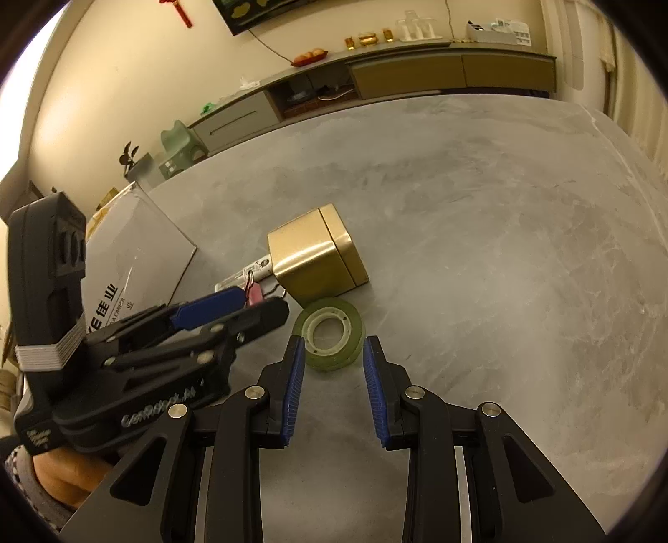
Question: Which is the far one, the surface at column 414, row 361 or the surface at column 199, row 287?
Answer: I'd go with the surface at column 199, row 287.

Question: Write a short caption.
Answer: A gripper reaches toward a green tape roll beside a gold box on a marbled table.

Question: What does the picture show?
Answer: Black gripper jaws with blue pads point toward a green roll of tape and a gold box on a grey marbled table, with a second hand-held gripper on the left and a long cabinet against the wall behind.

